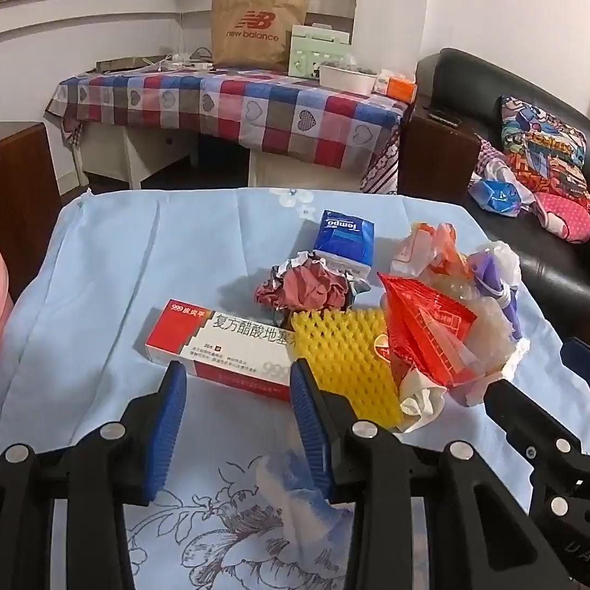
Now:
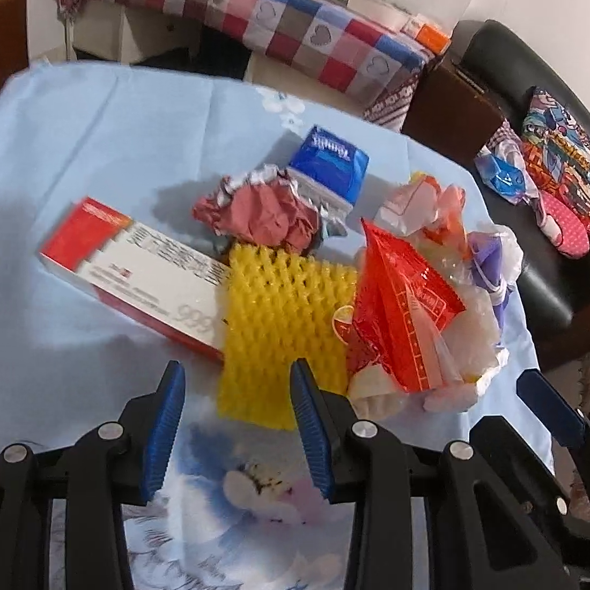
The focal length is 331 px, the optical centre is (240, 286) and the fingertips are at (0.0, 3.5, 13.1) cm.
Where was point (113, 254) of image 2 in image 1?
[205, 337]
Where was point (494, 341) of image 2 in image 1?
[508, 333]
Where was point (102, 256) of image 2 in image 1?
[197, 340]
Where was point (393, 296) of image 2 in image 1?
[415, 322]
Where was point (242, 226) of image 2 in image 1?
[294, 299]
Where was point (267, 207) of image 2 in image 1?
[309, 282]
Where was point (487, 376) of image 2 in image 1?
[511, 362]
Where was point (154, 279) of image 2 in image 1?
[240, 349]
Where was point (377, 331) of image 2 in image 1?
[410, 351]
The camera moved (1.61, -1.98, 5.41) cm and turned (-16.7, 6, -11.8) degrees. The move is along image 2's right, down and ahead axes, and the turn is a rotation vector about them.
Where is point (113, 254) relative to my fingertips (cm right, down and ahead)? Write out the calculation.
Match in image 1: (205, 337)
Lens distortion: too large to triangulate
Depth by eye: about 14.6 cm
Right of the camera: about -5.9 cm
Down from the camera: about -1.5 cm
From the fingertips = (right, down, depth) - fingertips = (-5.9, -1.5, 14.6) - (0.0, 3.5, 13.1) = (-5.9, -5.0, 1.5) cm
Is that point where the fingertips would close? no
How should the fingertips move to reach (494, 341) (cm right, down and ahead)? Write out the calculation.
Match in image 1: (508, 333)
Lens distortion: too large to triangulate
Depth by eye: about 15.8 cm
Right of the camera: about 15.7 cm
Down from the camera: about 3.4 cm
From the fingertips = (right, down, depth) - fingertips = (15.7, 3.4, 15.8) - (0.0, 3.5, 13.1) = (15.7, -0.1, 2.7) cm
Is that point where the fingertips would close? no
